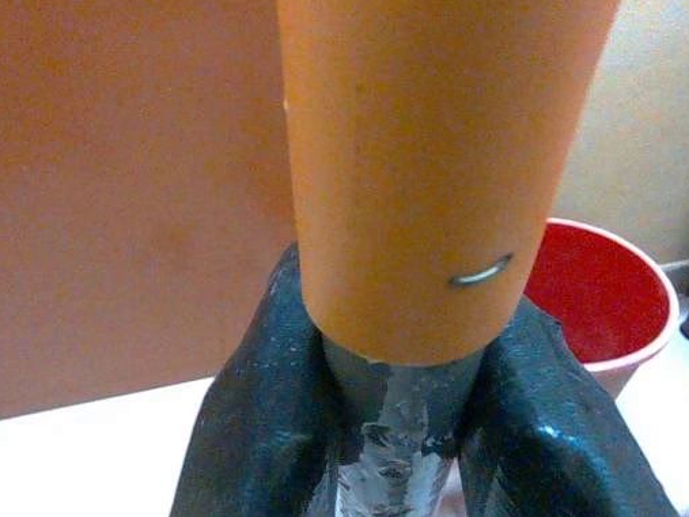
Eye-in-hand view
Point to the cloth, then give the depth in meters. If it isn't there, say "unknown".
unknown
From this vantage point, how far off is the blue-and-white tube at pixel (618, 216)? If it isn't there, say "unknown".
unknown
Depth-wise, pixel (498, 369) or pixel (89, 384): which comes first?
pixel (498, 369)
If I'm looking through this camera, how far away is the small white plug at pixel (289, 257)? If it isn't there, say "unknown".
unknown
